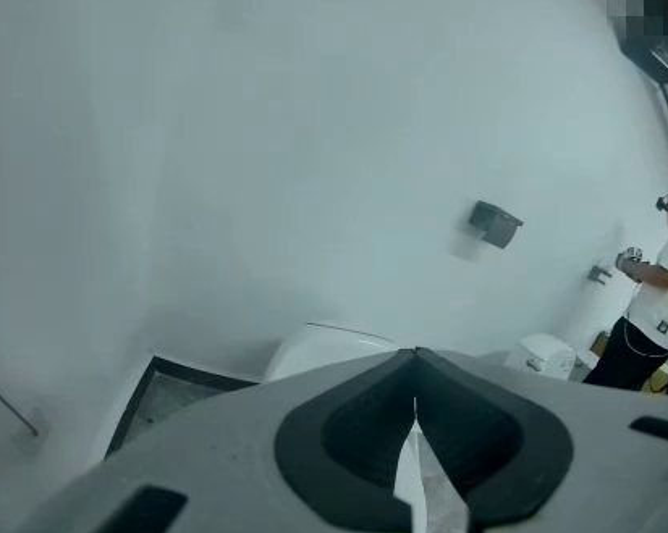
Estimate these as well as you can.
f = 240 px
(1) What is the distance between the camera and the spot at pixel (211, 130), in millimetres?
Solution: around 642 millimetres
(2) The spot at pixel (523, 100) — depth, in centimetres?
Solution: around 60.4 centimetres
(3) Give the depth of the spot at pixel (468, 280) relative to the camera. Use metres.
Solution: around 0.918 metres
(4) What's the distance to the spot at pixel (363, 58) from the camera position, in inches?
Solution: around 22.3 inches
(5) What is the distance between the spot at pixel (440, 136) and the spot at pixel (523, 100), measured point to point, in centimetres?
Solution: around 41.4 centimetres
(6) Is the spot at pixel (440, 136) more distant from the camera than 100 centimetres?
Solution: no
